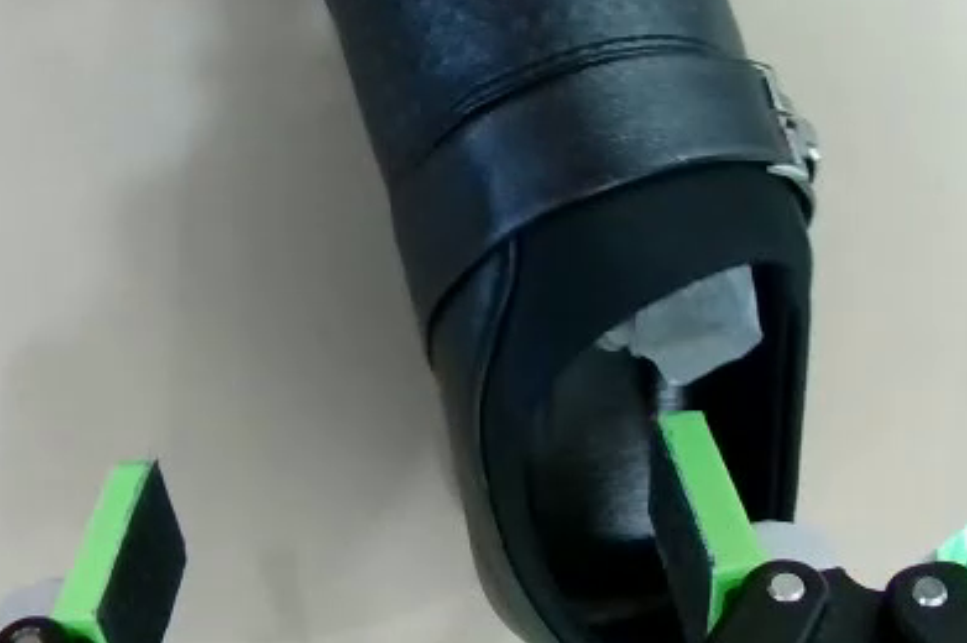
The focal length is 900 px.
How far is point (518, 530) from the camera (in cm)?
14.7
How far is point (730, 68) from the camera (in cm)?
15.0
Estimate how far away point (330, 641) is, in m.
0.24
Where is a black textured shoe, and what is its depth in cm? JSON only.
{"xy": [597, 169], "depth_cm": 13.9}
